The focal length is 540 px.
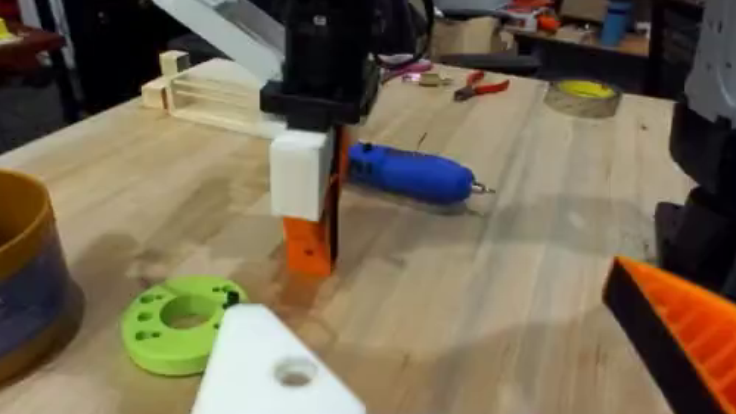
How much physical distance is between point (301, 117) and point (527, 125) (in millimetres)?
492

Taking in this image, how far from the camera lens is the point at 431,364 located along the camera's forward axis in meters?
0.37

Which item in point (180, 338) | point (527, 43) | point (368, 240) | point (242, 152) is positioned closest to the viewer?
point (180, 338)

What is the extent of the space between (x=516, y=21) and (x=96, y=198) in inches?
83.69

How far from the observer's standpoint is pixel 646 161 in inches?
26.55

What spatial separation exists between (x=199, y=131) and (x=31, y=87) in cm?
311.7

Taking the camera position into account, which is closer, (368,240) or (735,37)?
(735,37)

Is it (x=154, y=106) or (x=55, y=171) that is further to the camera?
(x=154, y=106)

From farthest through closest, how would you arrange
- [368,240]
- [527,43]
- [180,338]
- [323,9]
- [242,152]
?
[527,43]
[242,152]
[368,240]
[180,338]
[323,9]

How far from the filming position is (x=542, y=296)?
1.441ft

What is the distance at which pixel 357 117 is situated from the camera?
13.47 inches

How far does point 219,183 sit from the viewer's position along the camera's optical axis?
0.57 meters

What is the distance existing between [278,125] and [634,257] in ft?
1.40

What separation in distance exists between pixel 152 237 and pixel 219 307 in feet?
0.47

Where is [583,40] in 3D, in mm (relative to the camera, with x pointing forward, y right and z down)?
(2322, 911, -703)

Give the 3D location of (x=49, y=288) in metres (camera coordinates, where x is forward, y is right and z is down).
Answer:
(0.341, -0.205, 0.052)

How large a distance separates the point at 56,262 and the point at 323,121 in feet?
0.65

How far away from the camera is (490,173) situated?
62.9 centimetres

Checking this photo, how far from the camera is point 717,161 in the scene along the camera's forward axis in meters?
0.37

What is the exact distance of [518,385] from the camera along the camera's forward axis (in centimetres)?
35.8

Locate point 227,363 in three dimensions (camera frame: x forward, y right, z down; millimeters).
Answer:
(134, -35, 40)

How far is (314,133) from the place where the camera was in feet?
1.17

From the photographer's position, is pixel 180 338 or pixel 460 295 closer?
pixel 180 338
